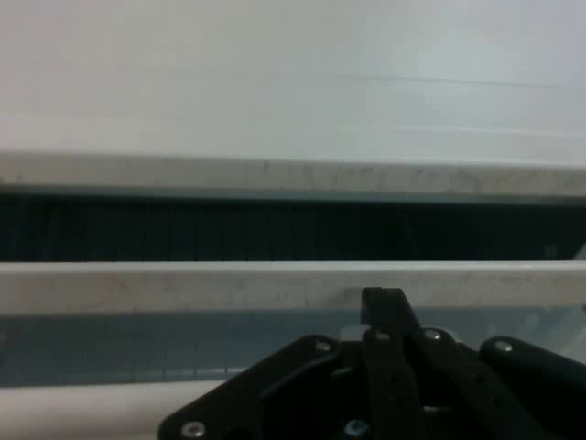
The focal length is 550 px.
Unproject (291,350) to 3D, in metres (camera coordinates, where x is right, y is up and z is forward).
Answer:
(0.000, -0.031, 0.131)

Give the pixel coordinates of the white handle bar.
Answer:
(81, 412)

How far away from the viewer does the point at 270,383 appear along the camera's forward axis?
11.7 cm

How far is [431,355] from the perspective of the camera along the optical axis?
12.7cm

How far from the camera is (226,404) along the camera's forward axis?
0.356 ft

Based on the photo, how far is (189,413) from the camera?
0.105 metres

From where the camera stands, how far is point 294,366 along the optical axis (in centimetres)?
12.4

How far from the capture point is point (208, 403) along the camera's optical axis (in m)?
0.109

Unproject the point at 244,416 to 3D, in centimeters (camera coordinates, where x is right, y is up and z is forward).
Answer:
(-0.9, -3.7, 10.5)

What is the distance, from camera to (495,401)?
0.351ft

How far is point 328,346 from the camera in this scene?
0.438 feet
